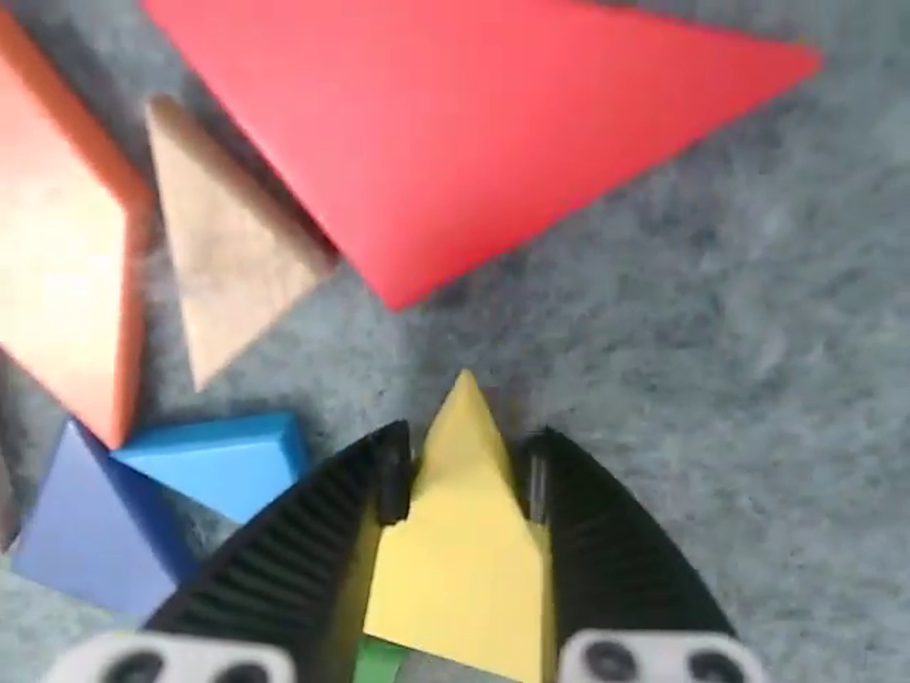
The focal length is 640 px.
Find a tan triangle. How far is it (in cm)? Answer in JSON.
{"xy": [229, 256], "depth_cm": 9.8}
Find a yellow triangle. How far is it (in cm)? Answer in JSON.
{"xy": [462, 571], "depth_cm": 12.6}
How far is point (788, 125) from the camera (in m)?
0.093
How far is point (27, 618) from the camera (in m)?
0.154
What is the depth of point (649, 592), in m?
0.085
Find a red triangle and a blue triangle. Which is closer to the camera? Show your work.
Red triangle: pixel (469, 128), depth: about 8.8 cm
Blue triangle: pixel (215, 456), depth: about 11.7 cm
Compare the depths: 8.8 < 11.7
Closer: red triangle
